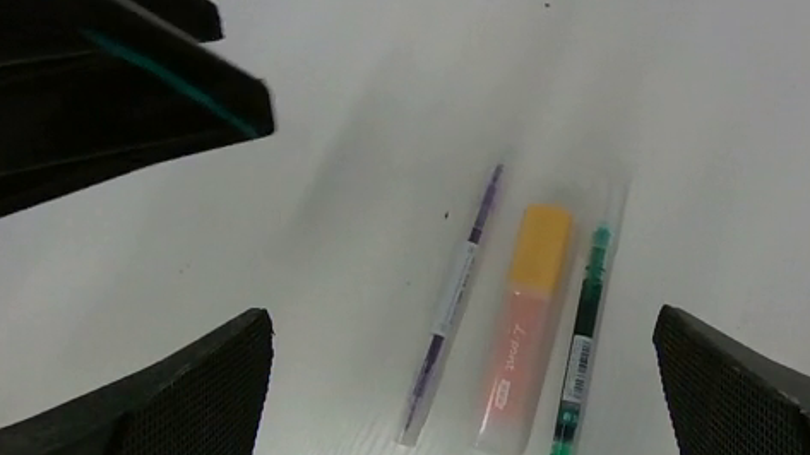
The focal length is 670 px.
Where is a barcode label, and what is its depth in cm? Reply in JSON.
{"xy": [577, 375], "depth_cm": 30.1}
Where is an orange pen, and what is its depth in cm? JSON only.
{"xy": [528, 320], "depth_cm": 30.8}
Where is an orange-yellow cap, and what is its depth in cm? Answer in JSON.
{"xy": [547, 223], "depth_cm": 31.8}
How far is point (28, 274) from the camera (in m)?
0.376
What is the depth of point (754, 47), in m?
0.349
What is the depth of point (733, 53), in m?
0.350
